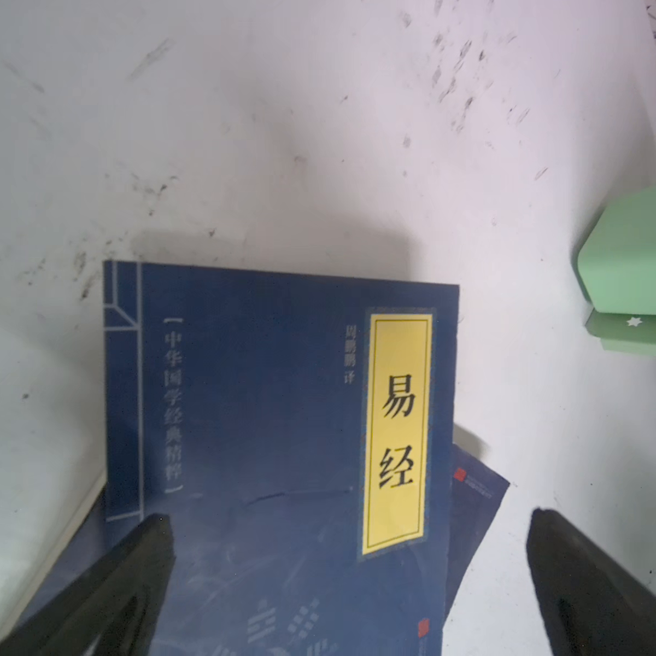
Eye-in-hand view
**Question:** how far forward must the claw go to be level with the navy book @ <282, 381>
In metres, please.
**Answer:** 0.046 m

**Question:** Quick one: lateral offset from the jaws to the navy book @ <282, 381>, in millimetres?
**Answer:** left: 24 mm

